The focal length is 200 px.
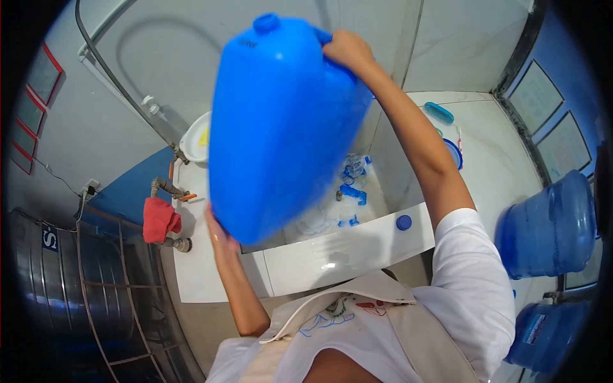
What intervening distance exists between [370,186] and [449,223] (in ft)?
2.551

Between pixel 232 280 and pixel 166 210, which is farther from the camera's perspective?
pixel 166 210

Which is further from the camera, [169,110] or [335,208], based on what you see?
[335,208]

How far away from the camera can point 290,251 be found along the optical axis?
48.0 cm

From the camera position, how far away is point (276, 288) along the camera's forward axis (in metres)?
0.456

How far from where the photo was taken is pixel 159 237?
14.41 inches

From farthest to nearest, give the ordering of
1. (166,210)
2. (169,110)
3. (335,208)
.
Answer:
1. (335,208)
2. (169,110)
3. (166,210)

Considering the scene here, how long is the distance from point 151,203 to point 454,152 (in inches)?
35.87

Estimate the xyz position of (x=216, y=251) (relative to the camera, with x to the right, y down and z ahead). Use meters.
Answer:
(-0.194, 0.123, 0.357)

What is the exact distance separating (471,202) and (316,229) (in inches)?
28.74

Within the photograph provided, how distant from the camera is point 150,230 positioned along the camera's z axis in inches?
14.05

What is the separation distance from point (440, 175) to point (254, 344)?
355mm

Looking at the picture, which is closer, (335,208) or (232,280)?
(232,280)

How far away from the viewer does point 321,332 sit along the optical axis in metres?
0.204

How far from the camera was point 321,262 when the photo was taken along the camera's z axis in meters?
0.461

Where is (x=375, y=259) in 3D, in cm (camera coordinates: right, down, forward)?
(16.2, 17.0, 45.5)

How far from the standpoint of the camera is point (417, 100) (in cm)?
60.4

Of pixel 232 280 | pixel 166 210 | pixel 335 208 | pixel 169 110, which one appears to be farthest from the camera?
pixel 335 208

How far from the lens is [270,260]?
481mm

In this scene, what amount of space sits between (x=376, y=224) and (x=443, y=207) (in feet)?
0.944

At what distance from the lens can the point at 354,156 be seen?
96.4 centimetres

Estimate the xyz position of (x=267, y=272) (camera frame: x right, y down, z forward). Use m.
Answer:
(-0.113, 0.212, 0.471)

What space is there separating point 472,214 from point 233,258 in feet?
1.360
